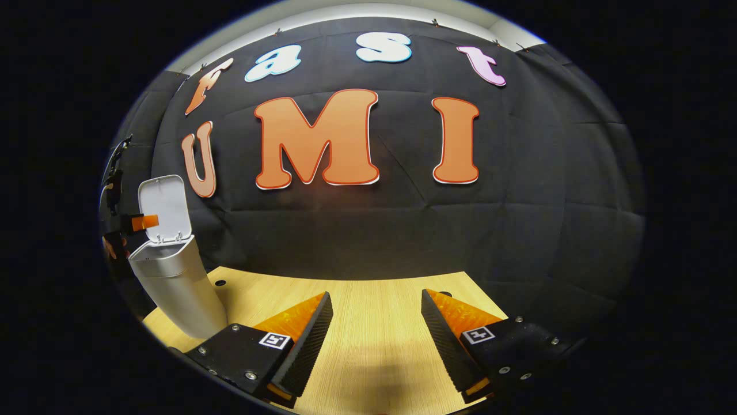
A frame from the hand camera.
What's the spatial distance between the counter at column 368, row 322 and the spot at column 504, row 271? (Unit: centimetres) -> 64.5 cm
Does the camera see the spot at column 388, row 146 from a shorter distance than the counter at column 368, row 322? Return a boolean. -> False
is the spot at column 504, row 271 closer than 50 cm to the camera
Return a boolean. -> False
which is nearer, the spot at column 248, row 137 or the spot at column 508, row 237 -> The spot at column 248, row 137
